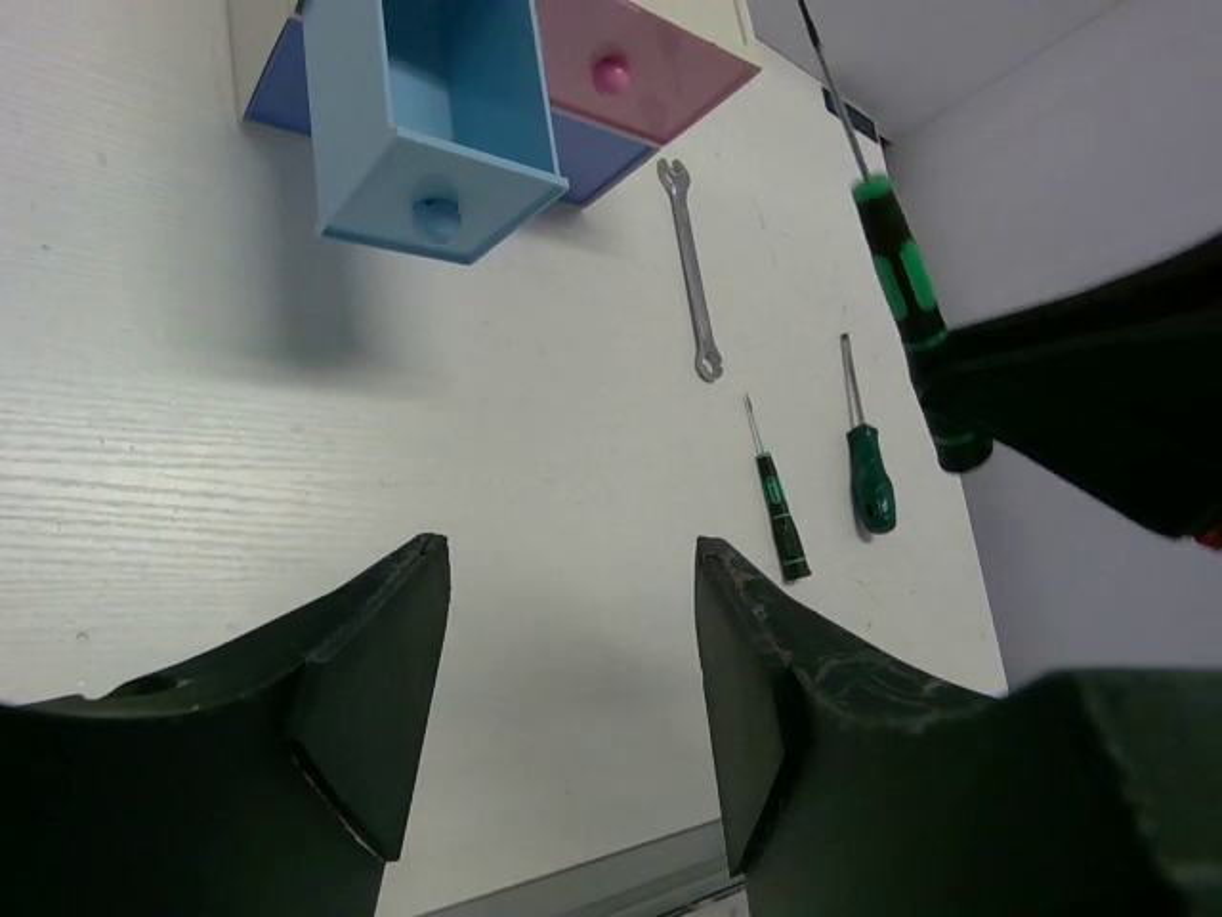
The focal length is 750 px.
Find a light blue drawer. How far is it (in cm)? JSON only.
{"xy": [472, 86], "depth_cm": 34.3}
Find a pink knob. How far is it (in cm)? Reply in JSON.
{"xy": [613, 77], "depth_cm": 38.2}
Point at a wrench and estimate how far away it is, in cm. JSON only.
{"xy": [676, 180], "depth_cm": 60.5}
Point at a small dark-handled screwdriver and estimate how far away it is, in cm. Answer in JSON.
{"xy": [791, 554], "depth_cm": 56.1}
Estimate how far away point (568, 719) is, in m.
0.413
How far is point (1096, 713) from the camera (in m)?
0.033
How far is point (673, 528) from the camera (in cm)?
50.2
